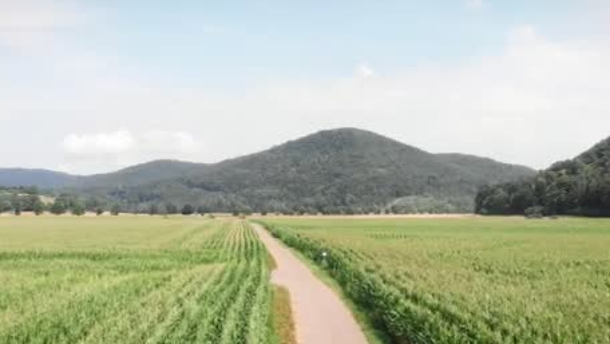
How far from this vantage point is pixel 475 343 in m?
13.5

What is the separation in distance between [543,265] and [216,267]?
20.8m

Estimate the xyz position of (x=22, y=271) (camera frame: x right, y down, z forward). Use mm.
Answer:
(-16833, 5901, 33695)

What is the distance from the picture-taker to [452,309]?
17.8 metres

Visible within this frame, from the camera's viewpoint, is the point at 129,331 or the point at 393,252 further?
the point at 393,252

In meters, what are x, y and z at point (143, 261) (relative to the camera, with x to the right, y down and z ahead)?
(-12.31, 6.86, 43.17)

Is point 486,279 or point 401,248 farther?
point 401,248

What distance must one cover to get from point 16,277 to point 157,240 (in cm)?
3767

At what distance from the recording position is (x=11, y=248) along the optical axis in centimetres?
5015

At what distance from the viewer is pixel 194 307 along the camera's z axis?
70.6 feet

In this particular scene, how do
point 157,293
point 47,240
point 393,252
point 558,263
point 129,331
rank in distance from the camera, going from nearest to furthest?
point 129,331 → point 157,293 → point 558,263 → point 393,252 → point 47,240

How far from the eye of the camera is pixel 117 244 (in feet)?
193

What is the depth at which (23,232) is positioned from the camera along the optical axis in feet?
261

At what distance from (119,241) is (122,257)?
1746 cm

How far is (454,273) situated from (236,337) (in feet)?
43.8

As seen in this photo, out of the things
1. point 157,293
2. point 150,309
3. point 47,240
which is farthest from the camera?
point 47,240

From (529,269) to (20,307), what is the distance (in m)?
23.8

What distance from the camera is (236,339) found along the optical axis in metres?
17.5

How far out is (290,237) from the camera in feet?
222

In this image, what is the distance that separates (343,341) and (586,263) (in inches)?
804

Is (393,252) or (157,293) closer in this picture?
(157,293)

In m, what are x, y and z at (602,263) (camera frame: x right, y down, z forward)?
(17.54, 5.37, 33.03)

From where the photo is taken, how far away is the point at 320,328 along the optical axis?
21307 millimetres
